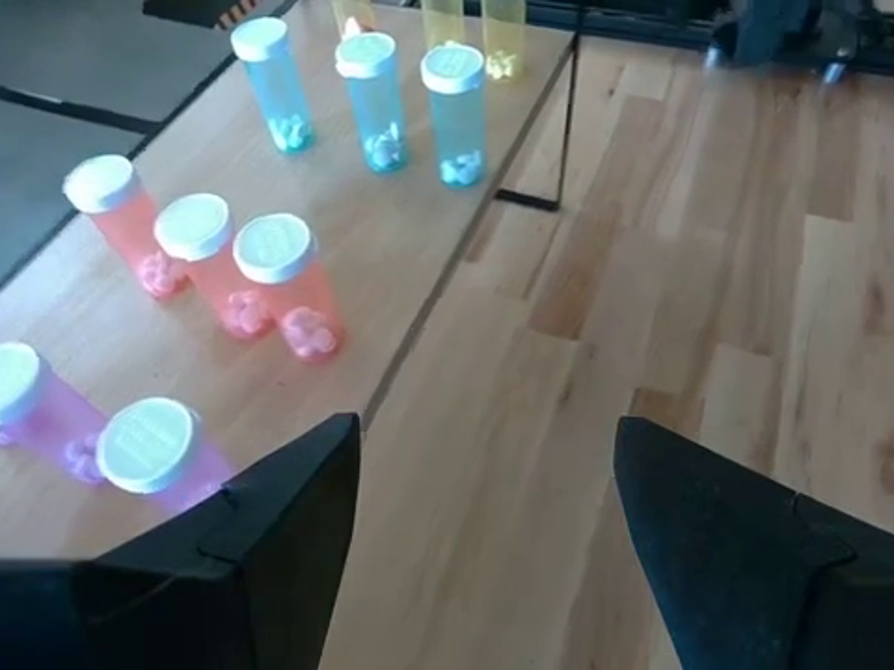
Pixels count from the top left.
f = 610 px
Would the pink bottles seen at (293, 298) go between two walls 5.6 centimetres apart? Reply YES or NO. YES.
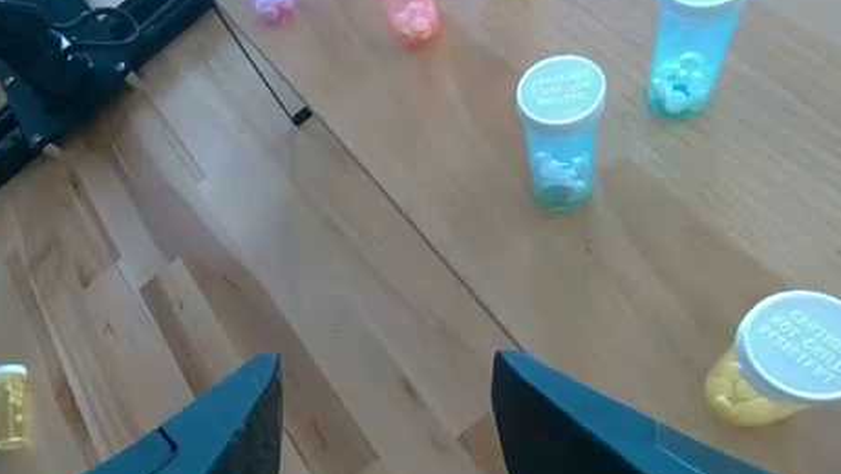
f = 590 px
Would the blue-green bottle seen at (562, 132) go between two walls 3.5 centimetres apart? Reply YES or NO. YES.
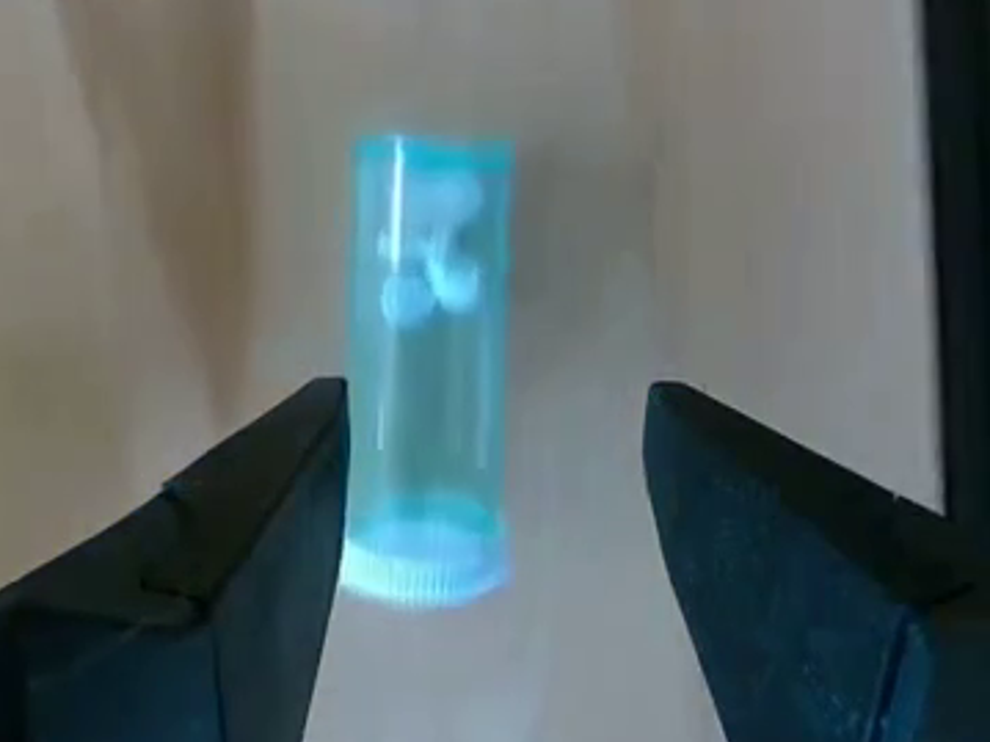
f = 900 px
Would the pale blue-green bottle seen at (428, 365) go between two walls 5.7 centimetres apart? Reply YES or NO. YES.
